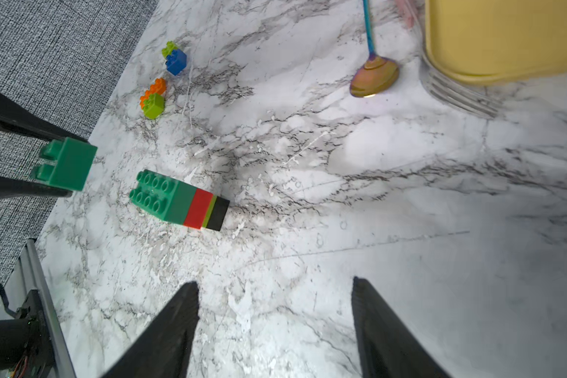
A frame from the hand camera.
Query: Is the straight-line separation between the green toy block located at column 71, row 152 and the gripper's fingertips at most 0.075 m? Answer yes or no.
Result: No
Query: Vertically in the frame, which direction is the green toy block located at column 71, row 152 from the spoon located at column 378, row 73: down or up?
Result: Down
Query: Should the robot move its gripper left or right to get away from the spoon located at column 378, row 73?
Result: Left
